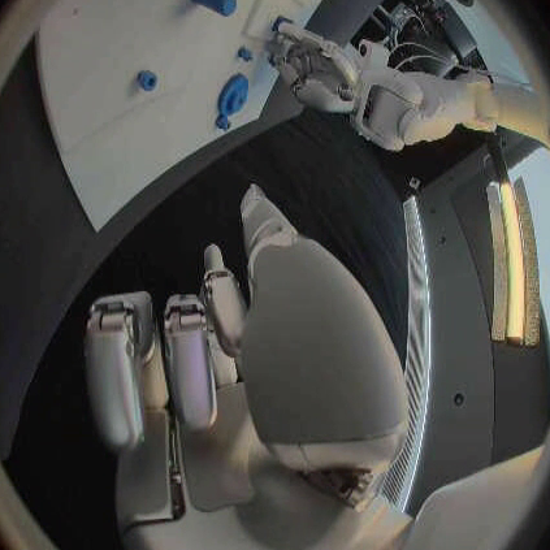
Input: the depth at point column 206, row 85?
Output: 16.4 centimetres
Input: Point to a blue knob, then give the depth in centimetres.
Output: column 232, row 94, 20.5 centimetres
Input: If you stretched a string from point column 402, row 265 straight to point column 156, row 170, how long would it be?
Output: 210.0 centimetres
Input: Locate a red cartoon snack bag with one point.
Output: no red cartoon snack bag visible
